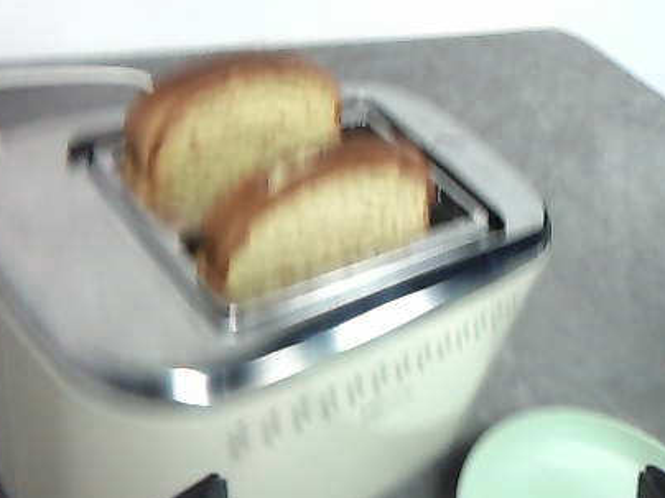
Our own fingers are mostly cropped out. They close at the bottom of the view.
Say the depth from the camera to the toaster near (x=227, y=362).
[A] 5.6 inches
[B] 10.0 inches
B
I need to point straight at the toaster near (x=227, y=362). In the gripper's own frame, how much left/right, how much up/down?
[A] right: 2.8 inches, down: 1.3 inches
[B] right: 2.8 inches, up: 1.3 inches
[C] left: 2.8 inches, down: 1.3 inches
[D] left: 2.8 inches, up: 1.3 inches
C
